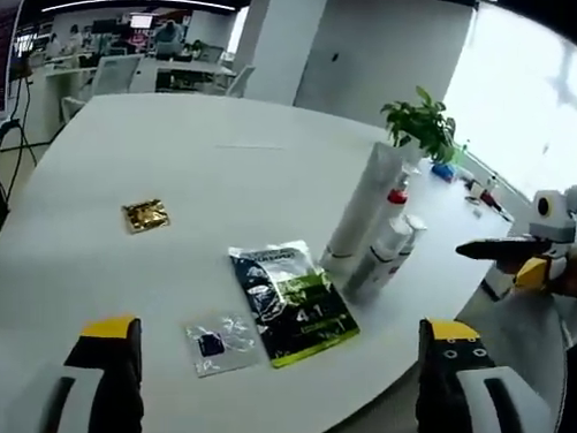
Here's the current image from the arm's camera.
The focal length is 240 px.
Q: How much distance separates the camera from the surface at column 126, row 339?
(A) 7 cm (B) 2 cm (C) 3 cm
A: A
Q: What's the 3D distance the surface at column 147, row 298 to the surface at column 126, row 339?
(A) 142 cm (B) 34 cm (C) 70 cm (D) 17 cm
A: D
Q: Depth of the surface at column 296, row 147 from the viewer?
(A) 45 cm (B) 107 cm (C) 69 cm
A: C
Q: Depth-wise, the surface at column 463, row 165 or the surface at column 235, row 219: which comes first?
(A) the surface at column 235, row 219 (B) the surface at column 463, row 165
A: A
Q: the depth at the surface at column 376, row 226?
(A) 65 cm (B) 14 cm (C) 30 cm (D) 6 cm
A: C
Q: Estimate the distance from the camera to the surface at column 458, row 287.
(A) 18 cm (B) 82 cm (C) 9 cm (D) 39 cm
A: D
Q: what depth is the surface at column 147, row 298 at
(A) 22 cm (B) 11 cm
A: A
